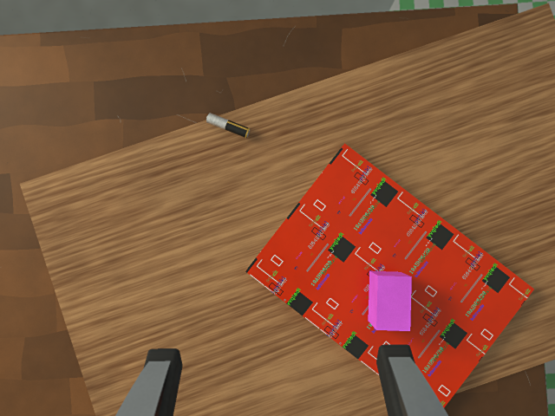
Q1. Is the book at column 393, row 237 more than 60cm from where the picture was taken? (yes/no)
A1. No

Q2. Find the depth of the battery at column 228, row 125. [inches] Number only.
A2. 17.6

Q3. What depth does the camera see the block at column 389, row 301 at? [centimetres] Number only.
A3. 40.3

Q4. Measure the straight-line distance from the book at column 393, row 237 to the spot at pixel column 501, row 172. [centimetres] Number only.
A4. 13.2

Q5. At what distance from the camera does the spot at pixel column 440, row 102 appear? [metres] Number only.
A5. 0.457

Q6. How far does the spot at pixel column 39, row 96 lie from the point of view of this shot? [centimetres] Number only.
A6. 46.0

